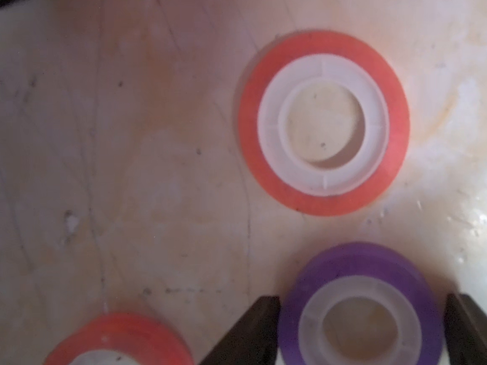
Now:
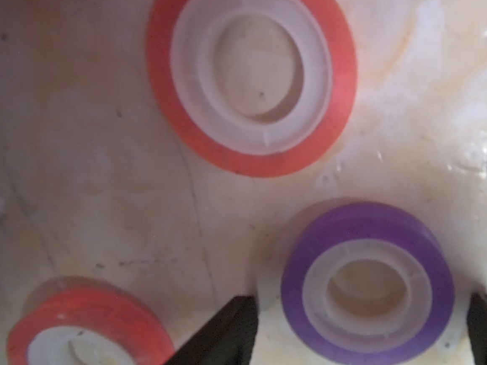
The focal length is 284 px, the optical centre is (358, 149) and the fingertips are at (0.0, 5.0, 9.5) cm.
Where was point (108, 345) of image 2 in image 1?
out of view
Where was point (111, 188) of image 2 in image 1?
[176, 217]
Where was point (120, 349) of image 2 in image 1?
out of view
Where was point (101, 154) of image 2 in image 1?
[175, 185]
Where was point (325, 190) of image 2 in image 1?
[368, 234]
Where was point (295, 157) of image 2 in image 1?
[349, 200]
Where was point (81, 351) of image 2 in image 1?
out of view
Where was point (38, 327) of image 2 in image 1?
[80, 348]
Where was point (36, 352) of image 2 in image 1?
out of view
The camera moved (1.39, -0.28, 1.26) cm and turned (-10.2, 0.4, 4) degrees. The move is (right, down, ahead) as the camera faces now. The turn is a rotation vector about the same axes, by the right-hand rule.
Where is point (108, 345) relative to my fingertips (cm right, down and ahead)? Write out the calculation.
Same point in image 1: out of view, so can't triangulate
Depth ≈ 9.6 cm
Right of the camera ≈ -8.5 cm
Down from the camera ≈ 6.2 cm
From the fingertips = (right, down, depth) - fingertips = (-8.5, 6.2, 9.6) - (0.0, 5.0, 9.5) = (-8.5, 1.2, 0.1) cm
Between the fingers? no
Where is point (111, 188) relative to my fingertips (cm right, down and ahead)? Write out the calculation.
Same point in image 1: (176, 217)
Lens distortion: small
Without the rotation = (176, 217) rotated by (10.2, -0.4, -4) degrees = (182, 178)
Parallax in x = 182 - 111 = 71 px
Pixels from centre = 182 - 358 = -176 px
Depth = (focal length * move right - pixels from centre * move ahead) / parallax = (284 * 1.39 - (-176) * 1.26) / 71 = (394.76 - (-221.76)) / 71 = 616.52 / 71 = 8.7 cm
Right of the camera = (x - centre x) * depth / focal length = (111 - 358) * 8.7 / 284 = -7.6 cm
Down from the camera = (y - centre y) * depth / focal length = (188 - 149) * 8.7 / 284 = 1.2 cm
From the fingertips = (right, down, depth) - fingertips = (-7.6, 1.2, 8.7) - (0.0, 5.0, 9.5) = (-7.6, -3.8, -0.8) cm
Between the fingers? no
